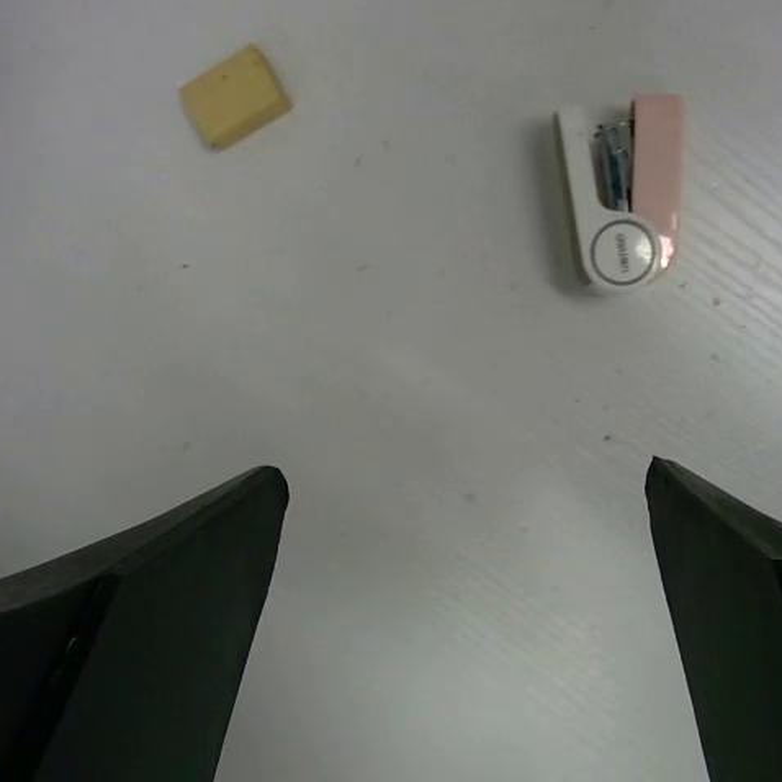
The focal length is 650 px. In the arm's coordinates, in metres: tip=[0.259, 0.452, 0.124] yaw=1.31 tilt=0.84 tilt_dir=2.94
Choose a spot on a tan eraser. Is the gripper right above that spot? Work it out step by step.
Tan eraser: at (239, 95)
Going straight down, the gripper lands at: (490, 436)
Gap right in the image ≈ -0.087 m
Gap up in the image ≈ 0.123 m
Image right, in the arm's axes = (cos(yaw), sin(yaw)) = (cos(1.31), sin(1.31)) = (0.258, 0.966)
Image up, in the arm's axes = (-sin(yaw), cos(yaw)) = (-0.966, 0.258)
Move = gap right * image right + gap up * image up = -0.087 * (0.258, 0.966) + 0.123 * (-0.966, 0.258) = (-0.141, -0.052) m
Goal = tip + move = (0.259, 0.452) + (-0.141, -0.052) = (0.118, 0.400) m
Distance to move = sqrt((-0.141)^2 + (-0.052)^2) = 0.150 m
Lined up (within 0.02 m)? 0.150 >= 0.02, so no
